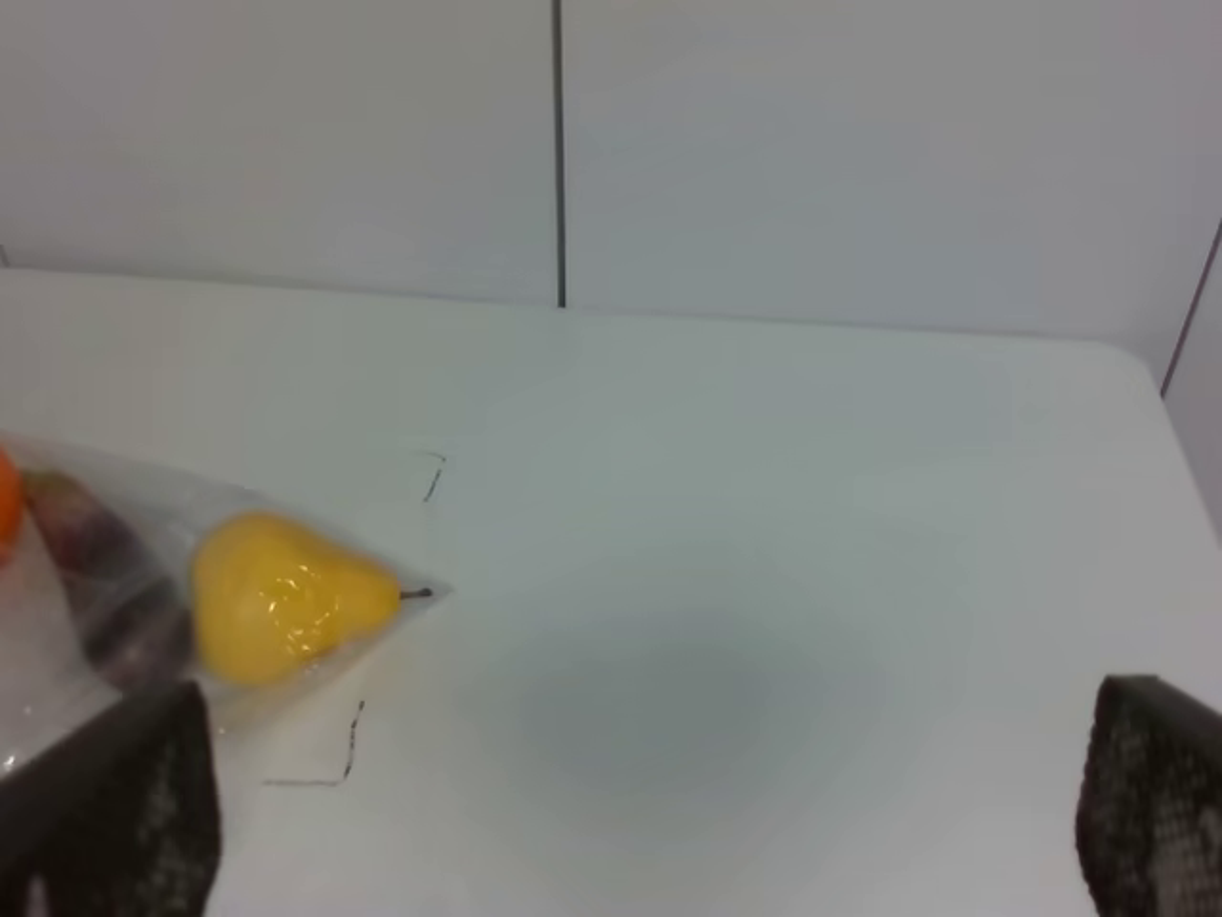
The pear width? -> 0.077m wide.
